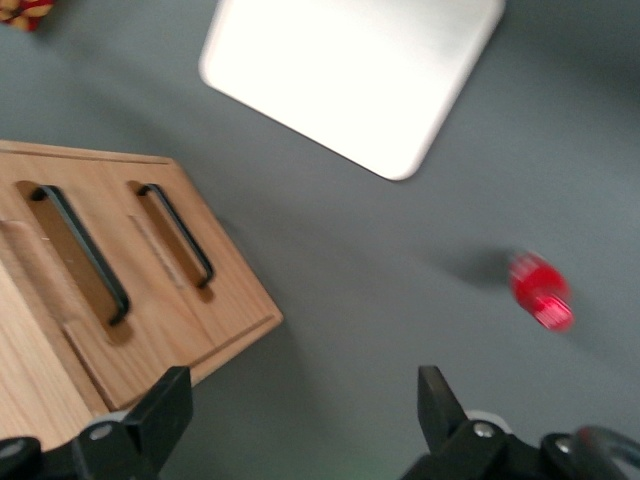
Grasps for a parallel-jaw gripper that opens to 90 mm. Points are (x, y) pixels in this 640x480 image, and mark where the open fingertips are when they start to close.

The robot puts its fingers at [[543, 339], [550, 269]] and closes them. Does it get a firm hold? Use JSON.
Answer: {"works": true}

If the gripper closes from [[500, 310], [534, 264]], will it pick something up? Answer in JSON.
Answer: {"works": false, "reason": "misses"}

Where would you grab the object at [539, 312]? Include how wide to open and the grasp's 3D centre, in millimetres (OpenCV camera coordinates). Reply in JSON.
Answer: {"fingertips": [[507, 307], [583, 296]], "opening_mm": 68, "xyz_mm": [216, 60, 376]}

